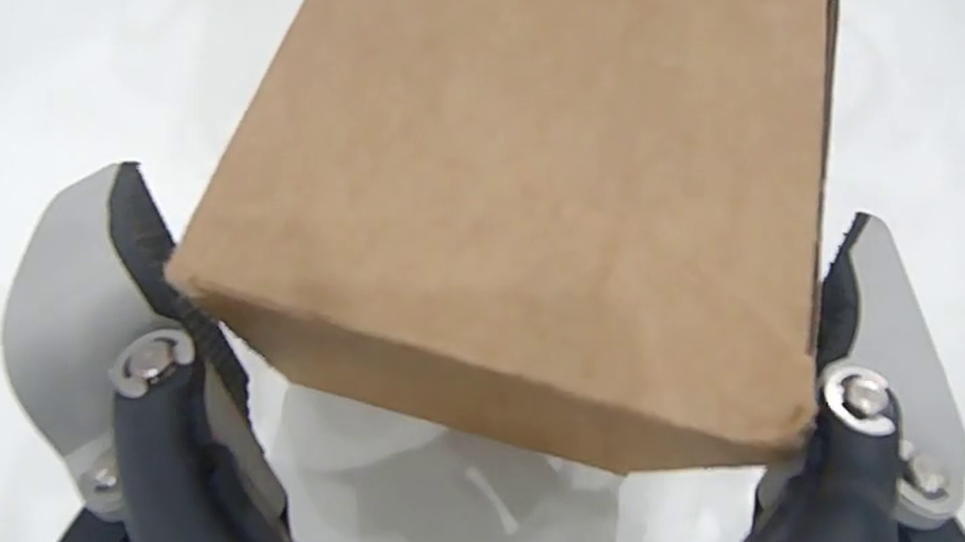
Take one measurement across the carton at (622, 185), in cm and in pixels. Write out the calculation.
True size ≈ 8.1 cm
Endpoints: (257, 90), (821, 238)
Size in the image = √((821 - 257)² + (238 - 90)²) = 583 px
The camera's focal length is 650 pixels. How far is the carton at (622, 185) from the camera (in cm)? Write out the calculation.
Depth = focal length × true size / size in the image = 650 × 8.1 / 583 = 9.0 cm
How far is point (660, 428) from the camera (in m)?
0.08
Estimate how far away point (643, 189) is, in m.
0.09
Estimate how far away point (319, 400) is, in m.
0.15
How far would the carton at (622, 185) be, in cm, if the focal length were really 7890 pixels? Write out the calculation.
Depth = focal length × true size / size in the image = 7890 × 8.1 / 583 = 109.6 cm
